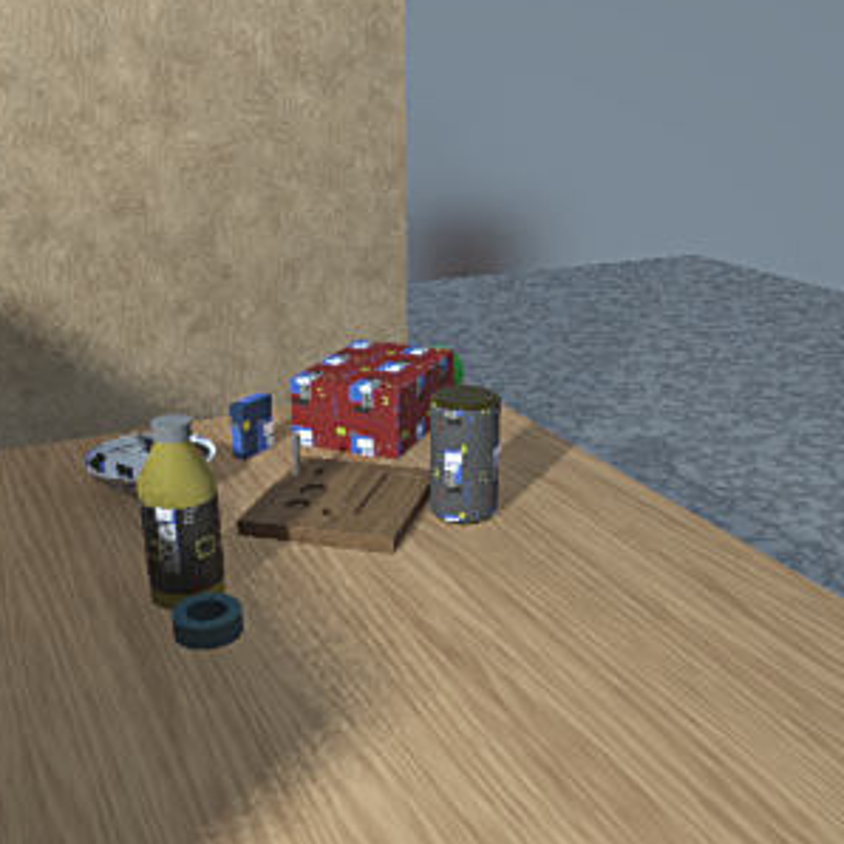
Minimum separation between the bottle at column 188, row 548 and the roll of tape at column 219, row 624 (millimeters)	10 mm
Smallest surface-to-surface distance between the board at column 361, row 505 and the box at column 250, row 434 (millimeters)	69 mm
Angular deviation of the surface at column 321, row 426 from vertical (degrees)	0 degrees
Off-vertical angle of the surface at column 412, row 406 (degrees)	0 degrees
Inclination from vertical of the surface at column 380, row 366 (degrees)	90 degrees
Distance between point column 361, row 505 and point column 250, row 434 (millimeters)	204 mm
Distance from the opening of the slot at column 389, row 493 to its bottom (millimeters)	5 mm
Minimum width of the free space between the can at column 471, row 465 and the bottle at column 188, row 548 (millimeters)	218 mm
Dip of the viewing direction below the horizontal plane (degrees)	20 degrees
